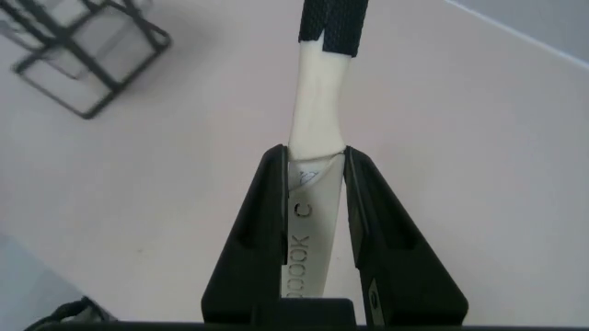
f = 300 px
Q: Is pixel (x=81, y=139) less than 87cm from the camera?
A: yes
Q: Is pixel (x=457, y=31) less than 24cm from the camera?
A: no
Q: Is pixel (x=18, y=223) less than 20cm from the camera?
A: no
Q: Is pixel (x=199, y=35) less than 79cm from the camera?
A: yes
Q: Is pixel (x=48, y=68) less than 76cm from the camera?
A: yes
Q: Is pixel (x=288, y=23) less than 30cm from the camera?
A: no
